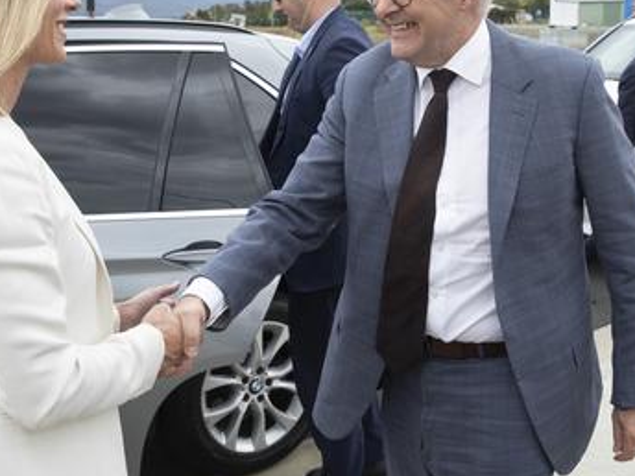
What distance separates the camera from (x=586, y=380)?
2235mm

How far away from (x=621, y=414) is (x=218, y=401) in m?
1.99

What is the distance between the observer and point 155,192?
342 cm

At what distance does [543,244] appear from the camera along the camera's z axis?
2084mm

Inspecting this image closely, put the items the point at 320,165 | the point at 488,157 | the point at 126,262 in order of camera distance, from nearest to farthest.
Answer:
the point at 488,157 → the point at 320,165 → the point at 126,262

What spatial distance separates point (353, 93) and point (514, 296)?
61cm

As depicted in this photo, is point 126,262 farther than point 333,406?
Yes

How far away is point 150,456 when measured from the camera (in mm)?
4245

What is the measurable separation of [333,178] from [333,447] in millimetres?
1232

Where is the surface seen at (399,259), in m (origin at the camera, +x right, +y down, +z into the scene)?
(0.18, 0.05, 2.13)

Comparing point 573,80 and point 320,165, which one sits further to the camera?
point 320,165

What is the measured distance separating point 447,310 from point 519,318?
6.2 inches

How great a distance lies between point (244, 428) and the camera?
4.00 metres

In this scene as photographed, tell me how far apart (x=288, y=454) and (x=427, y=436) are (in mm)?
2042

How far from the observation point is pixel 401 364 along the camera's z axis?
219cm

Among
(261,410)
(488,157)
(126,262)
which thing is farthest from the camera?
(261,410)

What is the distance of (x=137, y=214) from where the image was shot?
3359 mm

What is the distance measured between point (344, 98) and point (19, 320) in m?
1.09

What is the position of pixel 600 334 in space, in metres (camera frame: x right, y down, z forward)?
(1.62, 0.55, 5.63)

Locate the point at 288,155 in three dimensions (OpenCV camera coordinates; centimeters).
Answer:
(-10, -29, 348)

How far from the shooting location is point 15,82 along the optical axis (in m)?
1.67

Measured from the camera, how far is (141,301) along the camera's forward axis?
208 cm

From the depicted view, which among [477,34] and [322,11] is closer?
[477,34]
